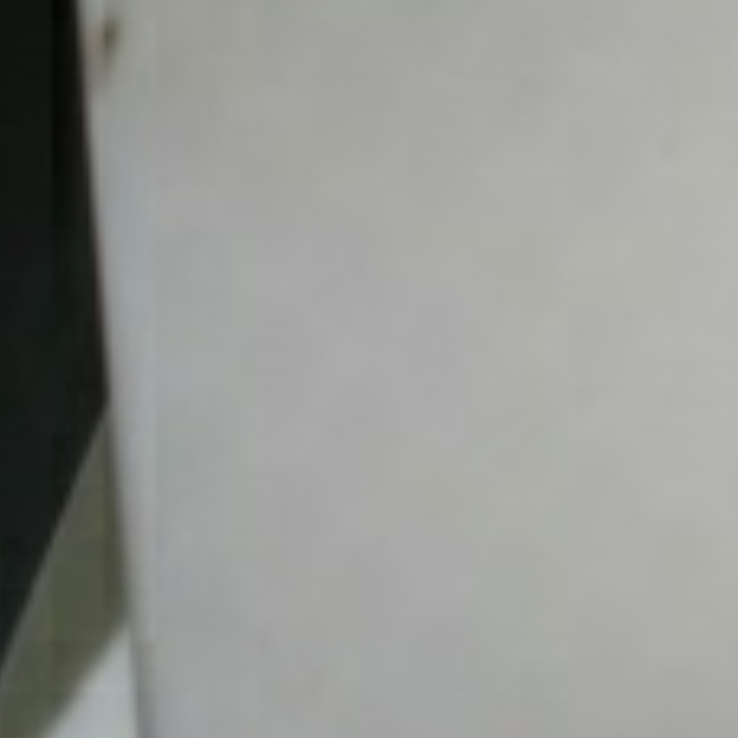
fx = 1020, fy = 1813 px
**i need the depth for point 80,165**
238 mm.

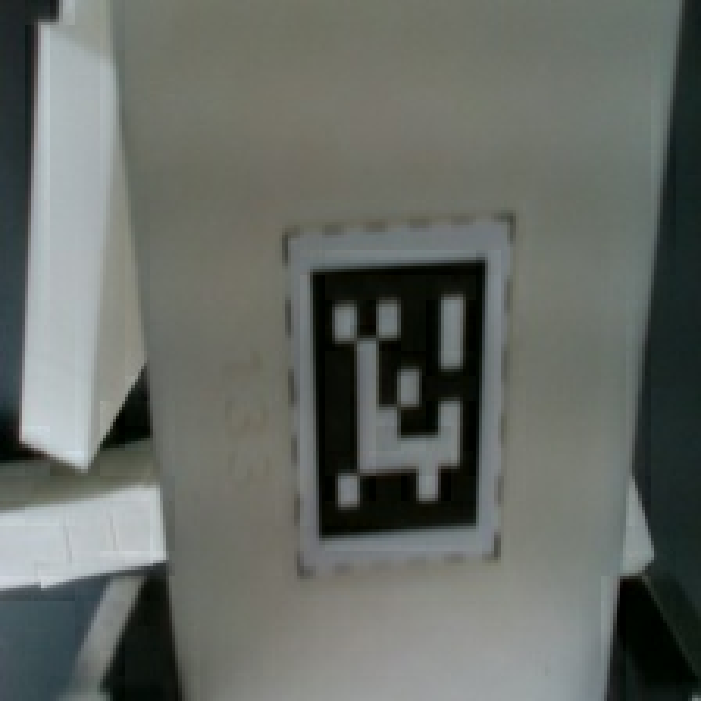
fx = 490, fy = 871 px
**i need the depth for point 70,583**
243 mm.

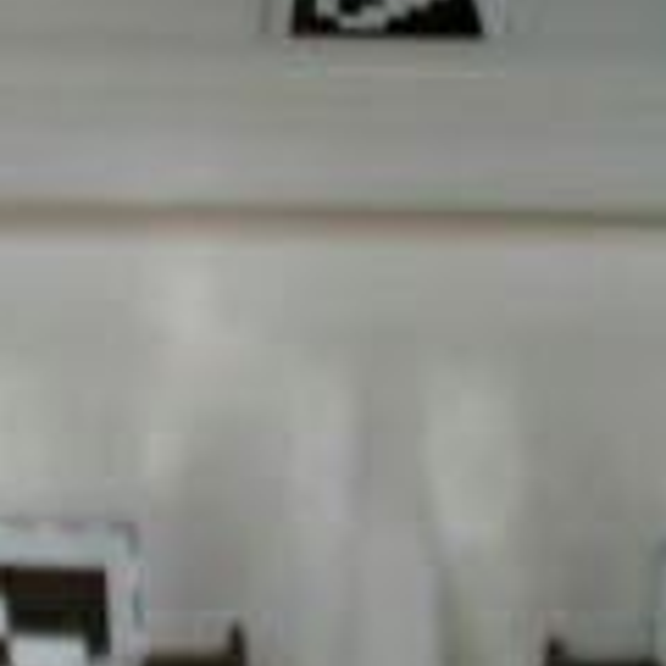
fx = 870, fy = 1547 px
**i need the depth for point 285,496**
78 mm.

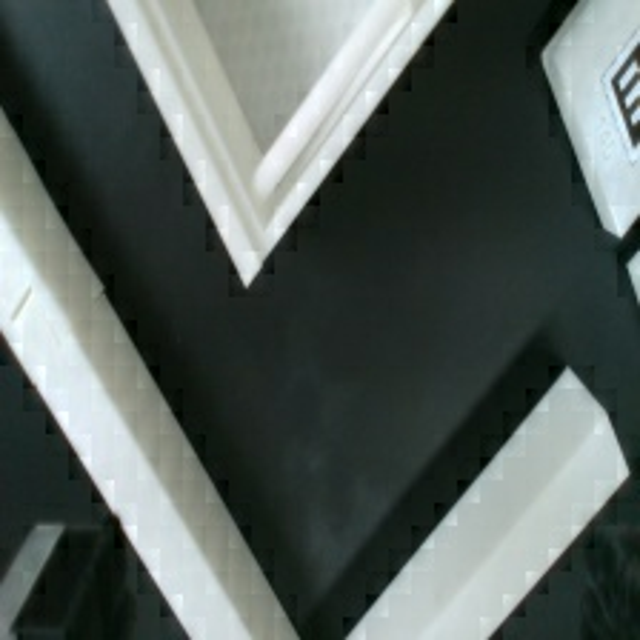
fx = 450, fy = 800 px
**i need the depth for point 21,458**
210 mm.

